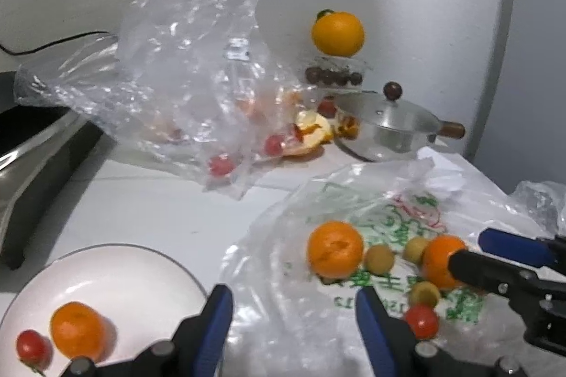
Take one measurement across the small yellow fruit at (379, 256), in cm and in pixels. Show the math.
Physical size ≈ 2.5 cm
Edges: (379, 244), (379, 275)
Size in the image = 275 − 244 = 31 px
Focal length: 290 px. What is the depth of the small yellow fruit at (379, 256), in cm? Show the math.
Distance from the camera = focal length × physical size ÷ size in the image = 290 × 2.5 ÷ 31 = 23.4 cm
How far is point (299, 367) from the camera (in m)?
0.170
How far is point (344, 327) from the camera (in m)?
0.199
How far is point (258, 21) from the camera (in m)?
0.488
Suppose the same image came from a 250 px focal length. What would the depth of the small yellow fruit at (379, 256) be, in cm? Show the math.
Distance from the camera = focal length × physical size ÷ size in the image = 250 × 2.5 ÷ 31 = 20.2 cm
